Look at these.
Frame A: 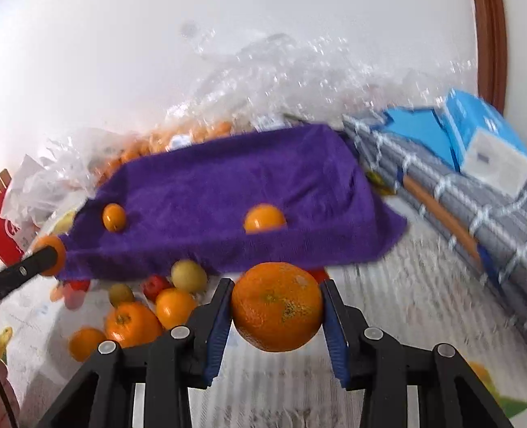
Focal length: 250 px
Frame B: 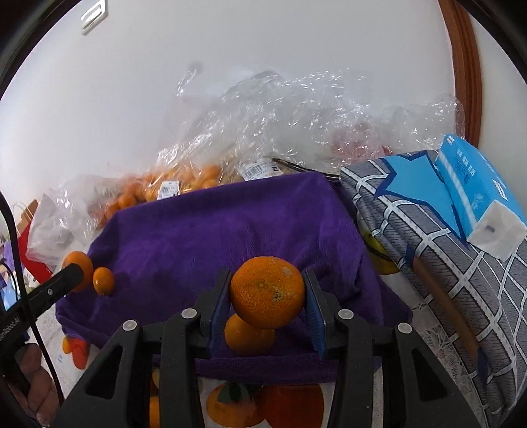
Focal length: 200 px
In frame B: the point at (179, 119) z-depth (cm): 33
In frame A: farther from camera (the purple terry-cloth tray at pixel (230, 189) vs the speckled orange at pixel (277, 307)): purple terry-cloth tray
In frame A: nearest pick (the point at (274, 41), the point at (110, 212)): point at (110, 212)
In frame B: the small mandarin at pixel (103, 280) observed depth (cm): 17
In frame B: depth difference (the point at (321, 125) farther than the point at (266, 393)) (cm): 19
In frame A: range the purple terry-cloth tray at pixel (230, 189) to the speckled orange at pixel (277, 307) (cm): 21
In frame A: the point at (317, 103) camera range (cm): 36
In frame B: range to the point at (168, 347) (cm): 6
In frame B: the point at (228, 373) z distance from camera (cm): 10
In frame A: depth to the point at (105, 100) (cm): 45
